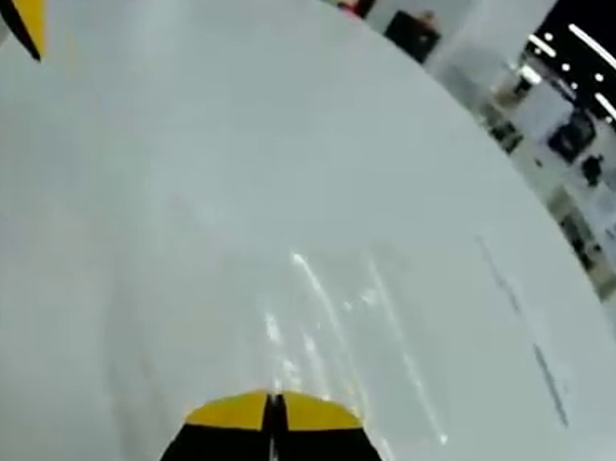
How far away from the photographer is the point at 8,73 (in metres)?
0.201

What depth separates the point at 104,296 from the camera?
6.08 inches

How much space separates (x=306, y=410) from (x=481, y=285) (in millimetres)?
326

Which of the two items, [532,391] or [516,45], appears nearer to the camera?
[532,391]

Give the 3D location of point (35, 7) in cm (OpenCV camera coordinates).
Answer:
(-12.9, -11.1, 9.5)

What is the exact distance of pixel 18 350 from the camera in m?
0.111

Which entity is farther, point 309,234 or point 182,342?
point 309,234

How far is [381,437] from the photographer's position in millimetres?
181

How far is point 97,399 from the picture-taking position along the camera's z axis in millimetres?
122

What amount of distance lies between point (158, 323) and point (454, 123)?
0.824 meters

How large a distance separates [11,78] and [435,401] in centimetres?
46.4

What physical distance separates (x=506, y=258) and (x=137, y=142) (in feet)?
1.589

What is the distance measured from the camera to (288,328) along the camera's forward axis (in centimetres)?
20.1

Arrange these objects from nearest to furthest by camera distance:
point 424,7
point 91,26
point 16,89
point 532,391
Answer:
point 16,89 < point 532,391 < point 91,26 < point 424,7

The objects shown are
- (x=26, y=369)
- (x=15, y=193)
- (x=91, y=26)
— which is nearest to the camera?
(x=26, y=369)

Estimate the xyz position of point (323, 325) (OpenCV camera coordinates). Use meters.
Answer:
(0.011, 0.062, 0.215)

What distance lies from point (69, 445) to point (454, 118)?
0.949m

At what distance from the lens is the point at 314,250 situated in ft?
0.830

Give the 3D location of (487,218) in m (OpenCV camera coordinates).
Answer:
(0.286, -0.018, 0.480)

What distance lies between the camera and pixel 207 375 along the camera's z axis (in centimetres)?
15.9

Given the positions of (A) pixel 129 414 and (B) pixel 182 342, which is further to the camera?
(B) pixel 182 342

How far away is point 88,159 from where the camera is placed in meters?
0.199

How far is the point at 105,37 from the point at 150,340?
374 mm
